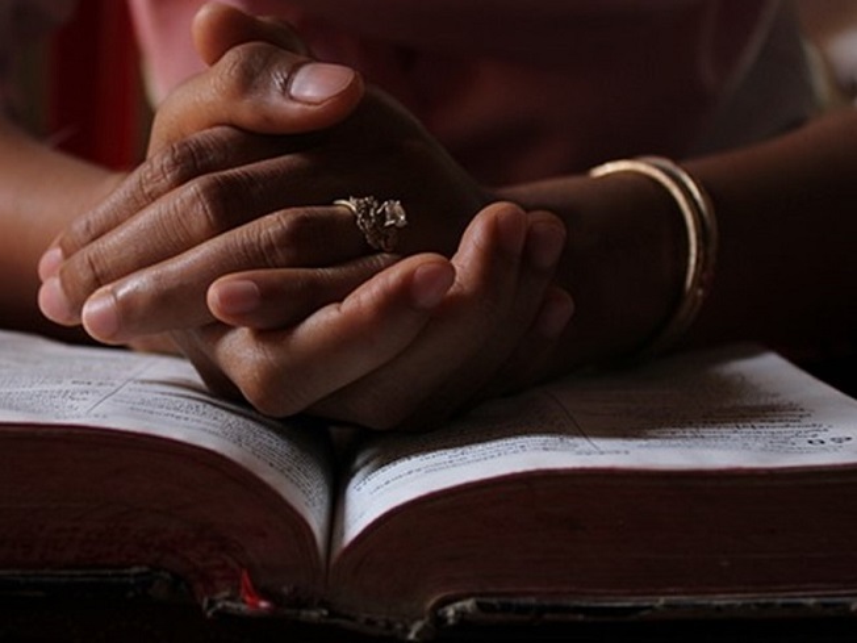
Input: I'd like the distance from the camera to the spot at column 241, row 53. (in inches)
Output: Roughly 27.1 inches from the viewpoint.
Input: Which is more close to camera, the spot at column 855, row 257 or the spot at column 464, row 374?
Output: That's the spot at column 464, row 374.
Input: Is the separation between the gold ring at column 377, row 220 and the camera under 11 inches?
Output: no
